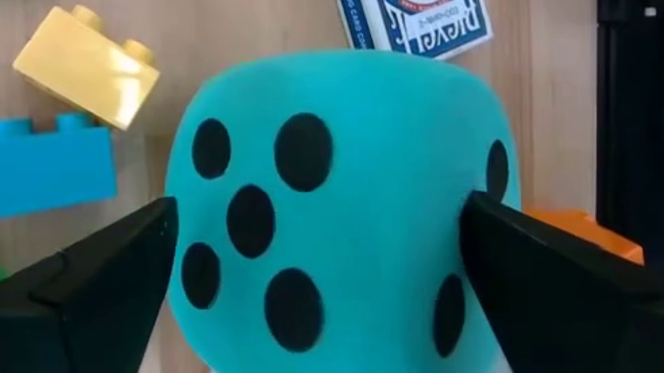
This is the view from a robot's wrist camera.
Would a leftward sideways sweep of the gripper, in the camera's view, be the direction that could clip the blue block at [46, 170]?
yes

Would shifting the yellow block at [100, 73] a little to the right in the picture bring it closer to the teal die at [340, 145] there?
yes

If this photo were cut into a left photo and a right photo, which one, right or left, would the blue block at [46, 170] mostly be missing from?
right

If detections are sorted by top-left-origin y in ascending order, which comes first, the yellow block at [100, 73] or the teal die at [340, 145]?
the yellow block

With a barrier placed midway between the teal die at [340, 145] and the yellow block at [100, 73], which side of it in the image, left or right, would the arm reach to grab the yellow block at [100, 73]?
left

